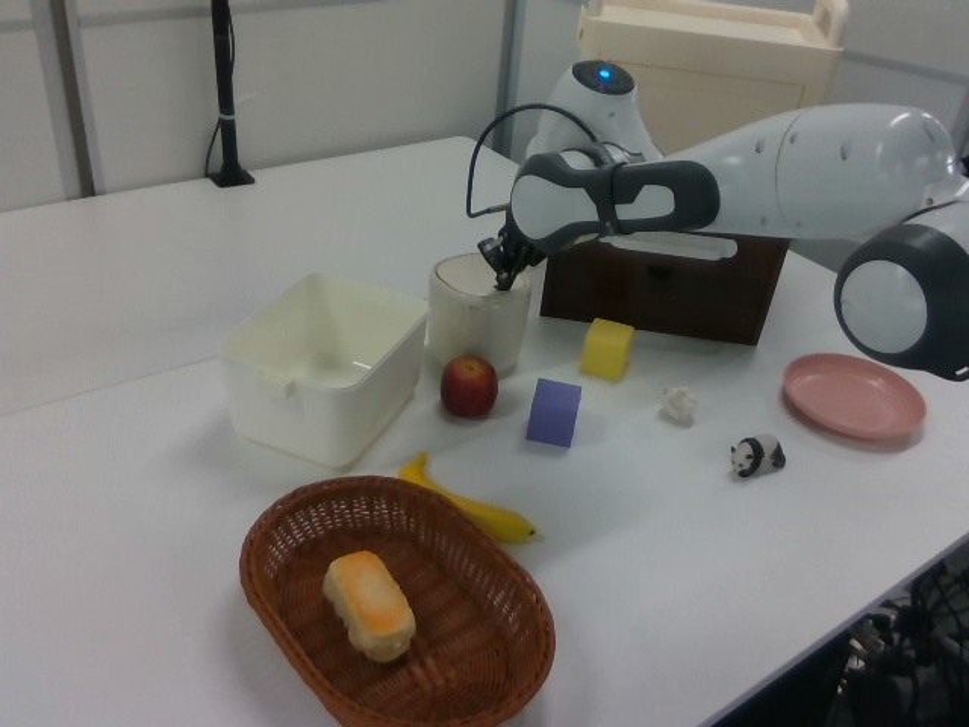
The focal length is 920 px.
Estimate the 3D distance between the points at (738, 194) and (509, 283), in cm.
50.1
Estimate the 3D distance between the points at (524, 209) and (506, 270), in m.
0.281
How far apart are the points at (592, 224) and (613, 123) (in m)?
0.142
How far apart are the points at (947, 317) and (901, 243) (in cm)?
5.9
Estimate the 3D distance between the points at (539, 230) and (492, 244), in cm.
22.8
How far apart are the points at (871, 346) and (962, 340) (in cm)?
6.0
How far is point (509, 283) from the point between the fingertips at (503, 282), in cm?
1.4
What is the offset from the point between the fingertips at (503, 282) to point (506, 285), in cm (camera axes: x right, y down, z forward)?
0.4, 0.5, -1.4
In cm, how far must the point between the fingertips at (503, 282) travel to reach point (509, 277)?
2.9
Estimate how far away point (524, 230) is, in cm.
95.4
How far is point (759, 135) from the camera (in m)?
0.775
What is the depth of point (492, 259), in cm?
116.7
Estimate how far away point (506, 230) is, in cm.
114.7
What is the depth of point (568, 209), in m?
0.900
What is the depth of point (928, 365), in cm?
64.3
